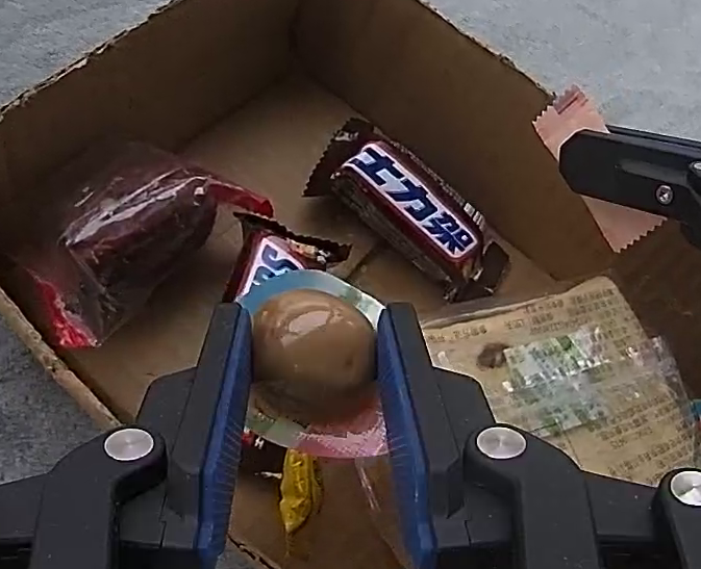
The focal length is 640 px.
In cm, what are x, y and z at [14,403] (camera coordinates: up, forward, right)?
(-4.1, 17.7, -10.2)

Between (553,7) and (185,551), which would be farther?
(553,7)

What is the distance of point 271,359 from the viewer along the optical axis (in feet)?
0.387

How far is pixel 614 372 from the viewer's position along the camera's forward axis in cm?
19.5

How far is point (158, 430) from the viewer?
0.084 m

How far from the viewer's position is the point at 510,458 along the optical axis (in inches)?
3.10

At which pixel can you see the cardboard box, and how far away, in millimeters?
(160, 46), 186 millimeters

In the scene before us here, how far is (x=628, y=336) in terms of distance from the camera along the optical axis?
205mm

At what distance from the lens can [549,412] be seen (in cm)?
18.2

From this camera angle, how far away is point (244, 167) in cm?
23.5

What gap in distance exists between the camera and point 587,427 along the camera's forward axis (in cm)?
18.2

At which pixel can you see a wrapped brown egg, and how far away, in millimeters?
[309,342], 116 millimeters

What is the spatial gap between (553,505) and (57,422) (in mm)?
157

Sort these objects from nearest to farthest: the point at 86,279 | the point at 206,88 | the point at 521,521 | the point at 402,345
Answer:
the point at 521,521 < the point at 402,345 < the point at 86,279 < the point at 206,88

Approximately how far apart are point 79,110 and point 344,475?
0.136 m

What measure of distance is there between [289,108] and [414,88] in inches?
2.04

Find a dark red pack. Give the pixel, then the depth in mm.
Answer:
[133,231], 173 mm

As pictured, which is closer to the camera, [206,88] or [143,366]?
[143,366]

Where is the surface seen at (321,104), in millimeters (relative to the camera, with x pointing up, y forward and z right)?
(74, 258, -12)

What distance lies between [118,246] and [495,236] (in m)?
0.150
